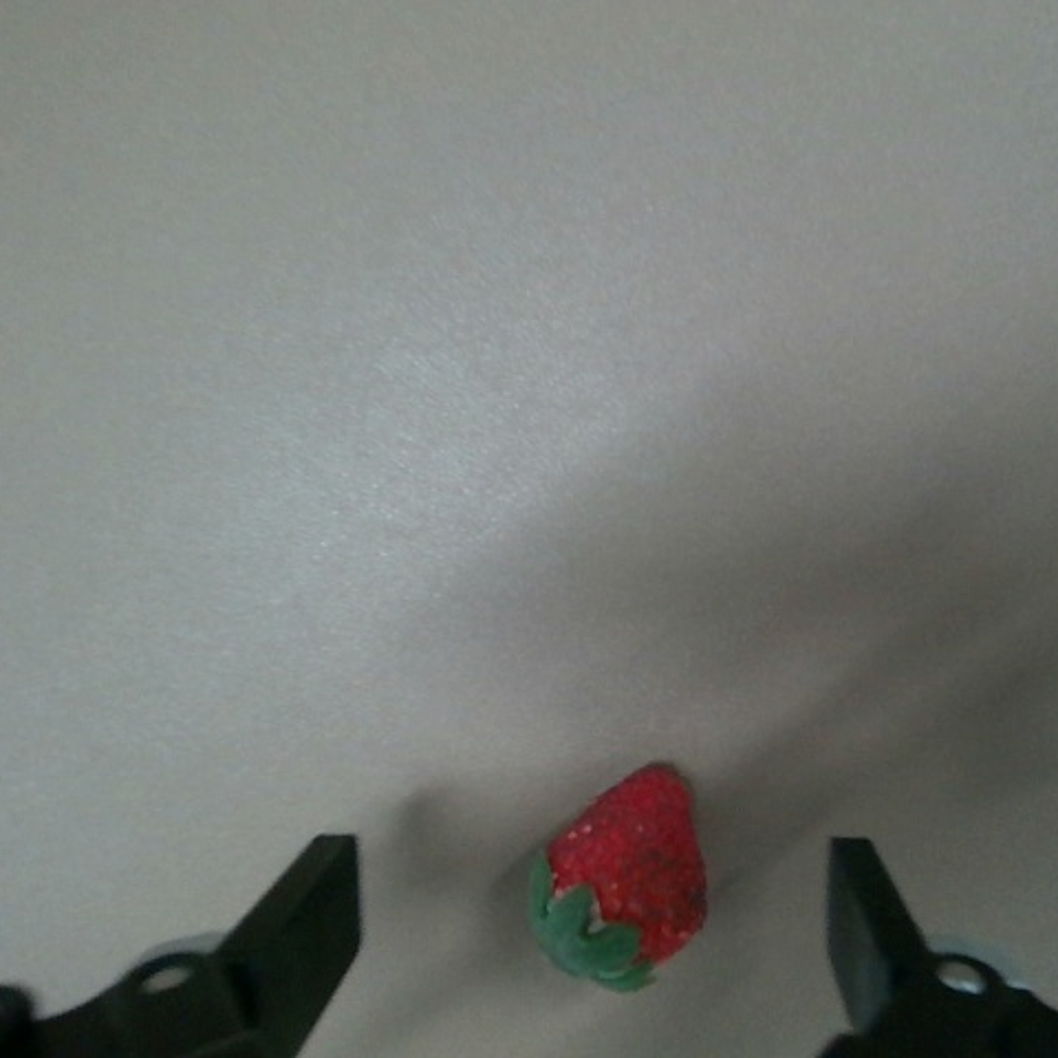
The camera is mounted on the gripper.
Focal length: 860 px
1. What's the minimum gripper opening that fits around the small red strawberry (centimeters)? Roughly is fine. Format: JSON
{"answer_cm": 3}
2. The small red strawberry is how far from the camera (centimeters)? Roughly is fine. Format: JSON
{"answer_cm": 15}
